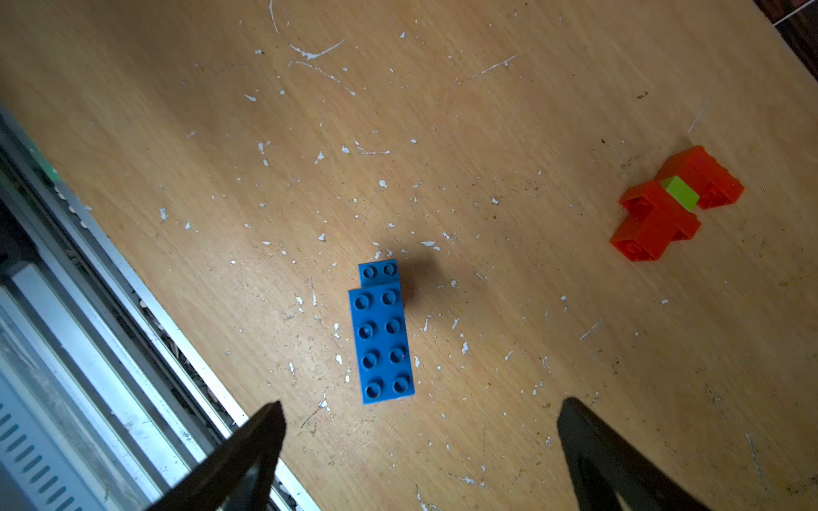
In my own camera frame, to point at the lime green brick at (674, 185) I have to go up.
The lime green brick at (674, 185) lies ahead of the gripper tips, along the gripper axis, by 21 centimeters.
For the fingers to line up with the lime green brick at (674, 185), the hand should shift 25 centimeters right.
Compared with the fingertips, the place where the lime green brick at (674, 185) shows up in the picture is higher.
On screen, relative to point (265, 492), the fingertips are higher.
